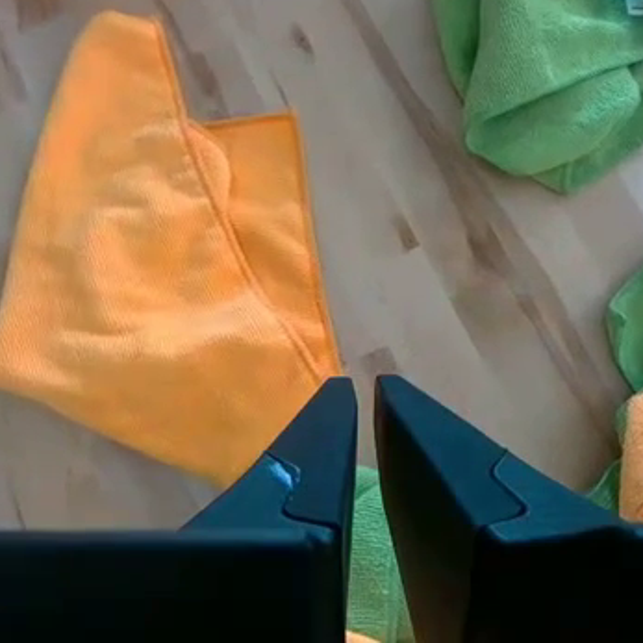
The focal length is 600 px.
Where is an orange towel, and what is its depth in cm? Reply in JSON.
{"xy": [163, 338], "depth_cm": 31.3}
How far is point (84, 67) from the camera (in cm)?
36.7
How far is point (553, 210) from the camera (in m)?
0.360
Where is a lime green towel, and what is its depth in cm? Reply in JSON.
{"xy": [378, 614], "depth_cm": 26.8}
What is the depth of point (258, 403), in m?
0.307
